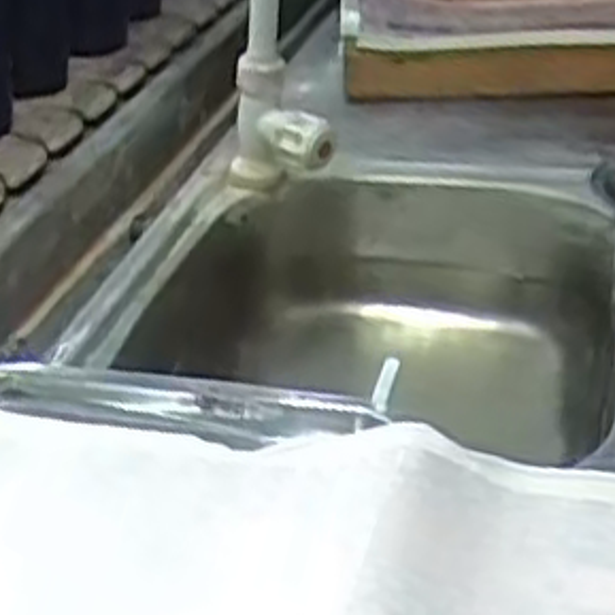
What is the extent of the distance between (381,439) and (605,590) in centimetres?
12.8

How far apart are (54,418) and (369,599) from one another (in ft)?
0.801

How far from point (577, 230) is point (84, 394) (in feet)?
1.477

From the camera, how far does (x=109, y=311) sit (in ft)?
2.694

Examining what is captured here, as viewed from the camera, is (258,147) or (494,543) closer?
(494,543)

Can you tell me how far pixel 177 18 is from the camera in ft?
4.535

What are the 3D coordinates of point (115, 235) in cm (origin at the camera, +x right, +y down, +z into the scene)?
(-14.8, -5.6, 99.0)

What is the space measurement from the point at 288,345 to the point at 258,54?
8.94 inches

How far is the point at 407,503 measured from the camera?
570 millimetres

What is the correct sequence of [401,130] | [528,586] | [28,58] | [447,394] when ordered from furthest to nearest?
[401,130] → [28,58] → [447,394] → [528,586]

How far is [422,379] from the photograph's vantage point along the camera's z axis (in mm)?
988

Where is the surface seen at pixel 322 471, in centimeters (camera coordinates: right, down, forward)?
(0.7, 7.7, 60.1)

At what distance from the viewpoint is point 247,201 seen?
992mm

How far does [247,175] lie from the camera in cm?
103.4

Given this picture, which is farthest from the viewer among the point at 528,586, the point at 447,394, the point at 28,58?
the point at 28,58

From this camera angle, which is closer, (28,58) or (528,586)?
(528,586)

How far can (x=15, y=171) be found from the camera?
0.964 metres

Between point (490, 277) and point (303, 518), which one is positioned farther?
point (490, 277)

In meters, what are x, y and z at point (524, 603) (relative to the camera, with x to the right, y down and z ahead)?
(0.089, 0.122, 0.532)

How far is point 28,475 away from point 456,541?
20.9cm

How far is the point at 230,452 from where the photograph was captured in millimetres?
638

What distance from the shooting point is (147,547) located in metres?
0.557

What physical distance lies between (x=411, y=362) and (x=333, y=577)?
473mm
